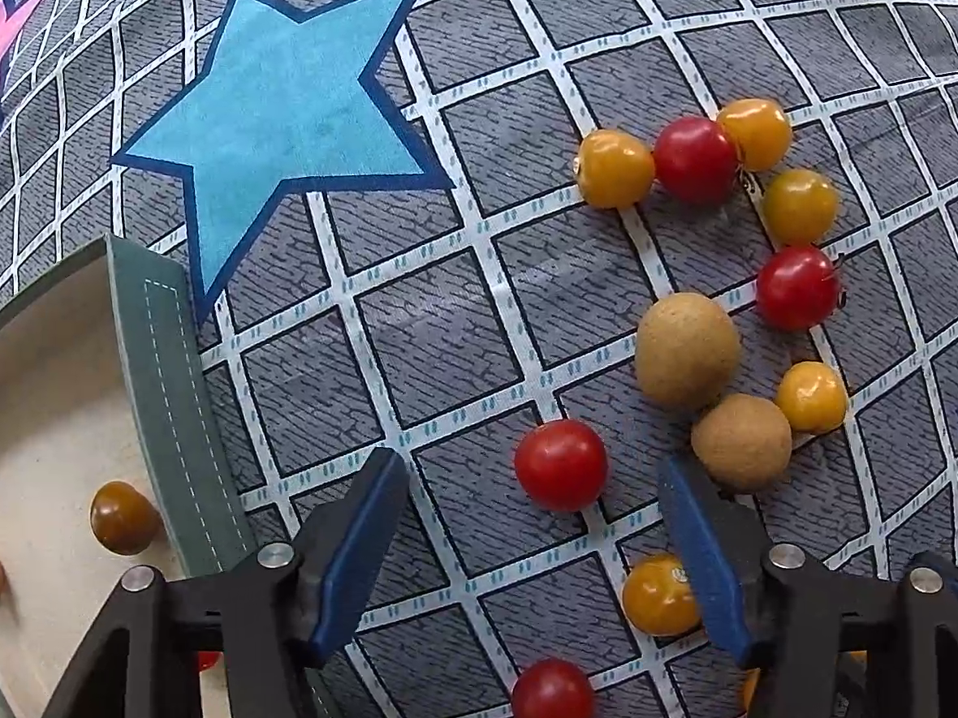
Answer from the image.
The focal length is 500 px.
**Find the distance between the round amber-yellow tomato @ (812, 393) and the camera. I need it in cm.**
Maybe 10.7 cm.

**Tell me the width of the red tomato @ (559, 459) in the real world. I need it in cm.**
About 2.0 cm across.

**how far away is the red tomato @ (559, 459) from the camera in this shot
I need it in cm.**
Depth: 10.7 cm.

